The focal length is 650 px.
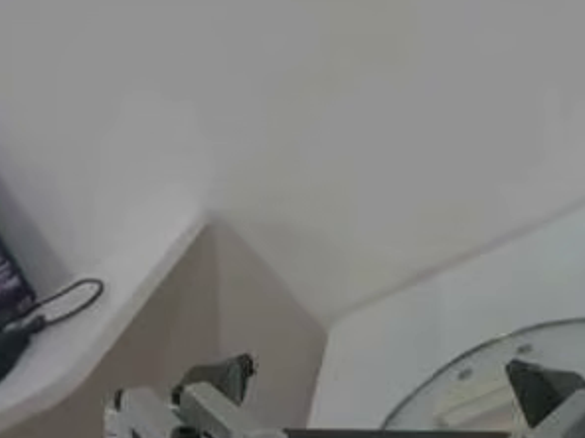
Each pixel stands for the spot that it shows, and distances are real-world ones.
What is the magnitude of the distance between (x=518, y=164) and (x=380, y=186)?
6.21 inches

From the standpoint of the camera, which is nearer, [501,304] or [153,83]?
[501,304]

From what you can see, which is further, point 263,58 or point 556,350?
point 263,58

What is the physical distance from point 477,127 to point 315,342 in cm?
34.5

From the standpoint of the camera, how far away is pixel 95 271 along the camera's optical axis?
0.814 metres

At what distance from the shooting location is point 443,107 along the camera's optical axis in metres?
0.698

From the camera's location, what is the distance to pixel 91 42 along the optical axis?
2.458 ft

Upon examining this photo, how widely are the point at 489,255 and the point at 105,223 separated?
47.1 centimetres

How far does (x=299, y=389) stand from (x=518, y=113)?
1.495 feet

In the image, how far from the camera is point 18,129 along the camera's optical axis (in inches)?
31.91

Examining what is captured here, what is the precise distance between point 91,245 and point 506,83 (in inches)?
21.44

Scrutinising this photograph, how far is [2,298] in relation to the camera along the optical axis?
2.789 ft

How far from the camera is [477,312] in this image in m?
0.644

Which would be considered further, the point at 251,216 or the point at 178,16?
the point at 251,216

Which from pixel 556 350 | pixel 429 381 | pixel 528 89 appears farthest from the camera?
pixel 528 89

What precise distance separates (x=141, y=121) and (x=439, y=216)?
364 millimetres

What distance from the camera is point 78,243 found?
85.7 centimetres

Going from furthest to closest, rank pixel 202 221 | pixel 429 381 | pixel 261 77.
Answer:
1. pixel 202 221
2. pixel 261 77
3. pixel 429 381

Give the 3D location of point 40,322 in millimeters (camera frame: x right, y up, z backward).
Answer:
(-254, -105, -690)

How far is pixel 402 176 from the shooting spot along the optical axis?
738 millimetres

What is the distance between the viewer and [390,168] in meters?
0.737

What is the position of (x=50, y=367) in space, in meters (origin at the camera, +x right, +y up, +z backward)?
(-0.191, -0.118, -0.539)

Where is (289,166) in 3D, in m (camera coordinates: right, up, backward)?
(-0.002, 0.061, -0.761)
